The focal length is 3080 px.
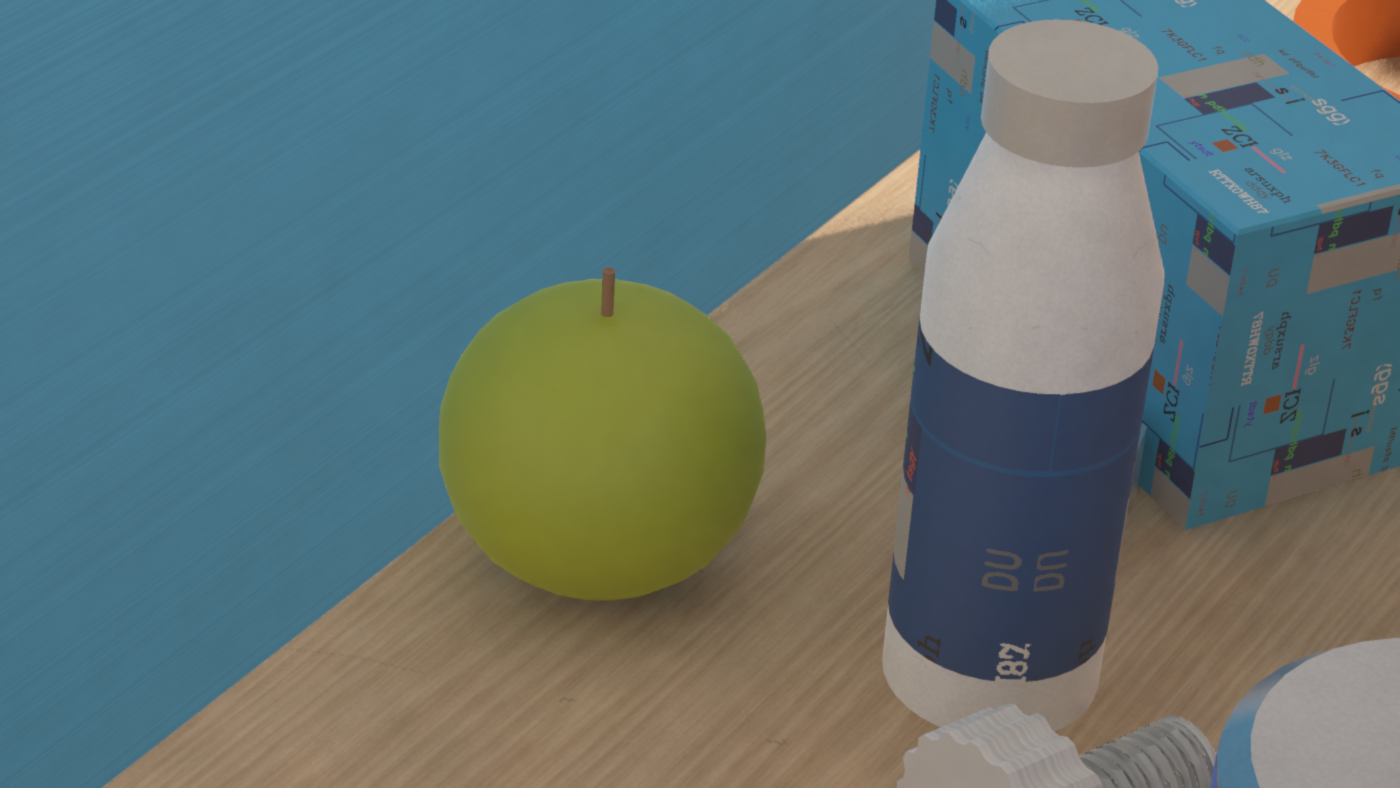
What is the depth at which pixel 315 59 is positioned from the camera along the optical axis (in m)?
1.12

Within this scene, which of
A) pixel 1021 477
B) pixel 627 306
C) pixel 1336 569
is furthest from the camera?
pixel 1336 569

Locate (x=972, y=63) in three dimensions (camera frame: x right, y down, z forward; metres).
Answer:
(0.062, -0.075, 0.698)

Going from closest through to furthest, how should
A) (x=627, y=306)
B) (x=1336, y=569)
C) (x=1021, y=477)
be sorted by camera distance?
(x=1021, y=477)
(x=627, y=306)
(x=1336, y=569)

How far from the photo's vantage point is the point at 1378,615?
2.114 ft

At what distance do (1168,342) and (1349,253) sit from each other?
0.04m

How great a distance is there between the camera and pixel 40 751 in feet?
3.72

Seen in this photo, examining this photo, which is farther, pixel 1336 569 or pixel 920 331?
pixel 1336 569

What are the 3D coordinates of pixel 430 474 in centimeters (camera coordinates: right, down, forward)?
(-11.4, 3.4, 130.1)

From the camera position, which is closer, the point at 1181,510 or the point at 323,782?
the point at 323,782

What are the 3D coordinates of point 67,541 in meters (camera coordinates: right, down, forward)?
(-0.227, 0.053, 1.102)

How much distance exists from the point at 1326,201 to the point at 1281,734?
0.749ft

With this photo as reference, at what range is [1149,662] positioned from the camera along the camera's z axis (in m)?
0.63

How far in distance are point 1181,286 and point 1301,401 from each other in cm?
4.0

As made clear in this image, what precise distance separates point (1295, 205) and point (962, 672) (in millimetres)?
121

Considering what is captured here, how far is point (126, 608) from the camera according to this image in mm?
1148

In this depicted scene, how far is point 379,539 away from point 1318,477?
0.67 m

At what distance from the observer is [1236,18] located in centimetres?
69.5

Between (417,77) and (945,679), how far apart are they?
0.63 meters

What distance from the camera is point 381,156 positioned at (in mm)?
1182

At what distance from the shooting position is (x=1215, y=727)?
2.010ft

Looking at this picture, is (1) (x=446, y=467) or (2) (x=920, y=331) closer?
(2) (x=920, y=331)

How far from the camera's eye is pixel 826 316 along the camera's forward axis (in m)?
0.73
